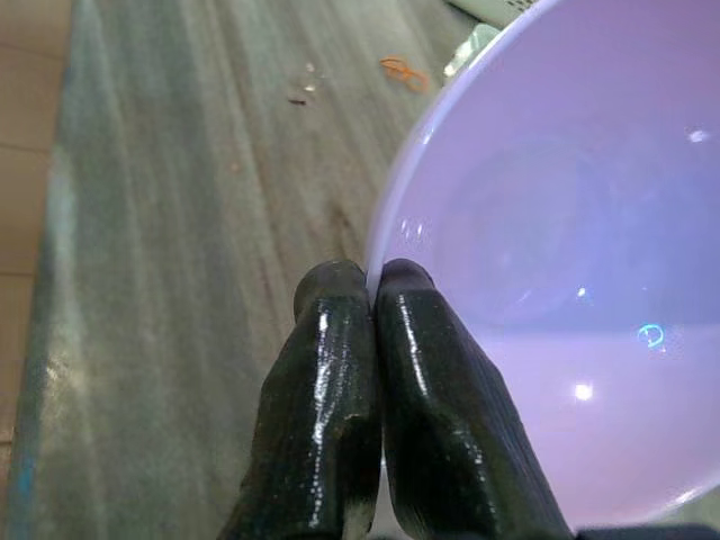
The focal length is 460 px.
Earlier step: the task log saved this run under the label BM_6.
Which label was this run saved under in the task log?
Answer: The run was saved under the label BM_6.
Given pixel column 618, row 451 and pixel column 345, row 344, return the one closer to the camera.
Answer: pixel column 345, row 344
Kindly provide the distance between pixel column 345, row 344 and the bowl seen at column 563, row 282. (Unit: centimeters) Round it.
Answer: 11 centimeters
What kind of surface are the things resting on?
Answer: A worn, streaky grey-brown surface
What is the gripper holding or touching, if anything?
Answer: The gripper has the rim of a light purple bowl between its two dark fingers.
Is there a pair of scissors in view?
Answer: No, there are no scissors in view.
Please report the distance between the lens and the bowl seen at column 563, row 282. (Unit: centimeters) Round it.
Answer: 15 centimeters
